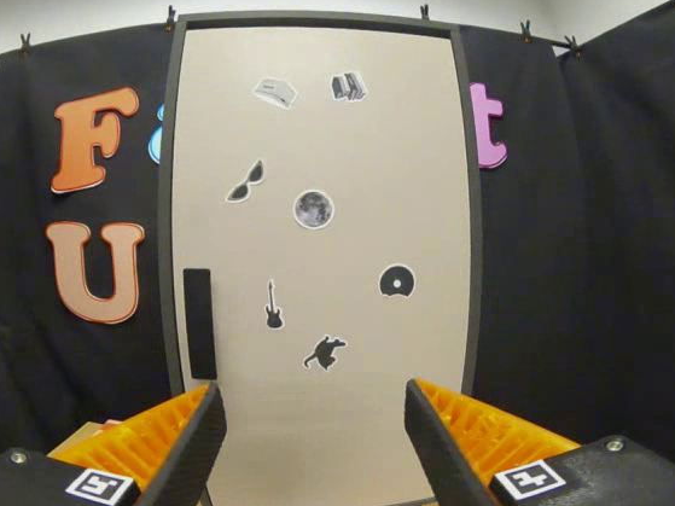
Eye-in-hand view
Question: How far is the surface at (42, 257) from me, looking through this camera? (in m)
Answer: approx. 0.91 m

Question: Where along the depth axis is the surface at (478, 106), counting from the camera? (in m)
Answer: approx. 1.07 m

Question: Which is the more faraway one, the surface at (283, 228) or the surface at (579, 122)?
Answer: the surface at (579, 122)

Question: I'd like the distance from the camera to the surface at (201, 285). (in m)
Answer: approx. 0.37 m

Question: What distance is the surface at (180, 124) from the camera at? (in m)
Answer: approx. 0.36 m

Question: The surface at (180, 124) to the surface at (42, 257), how far? (in m)
Answer: approx. 0.89 m

Question: Could you work out the distance between the surface at (478, 106) and the surface at (579, 122)? (in m)
Answer: approx. 0.39 m

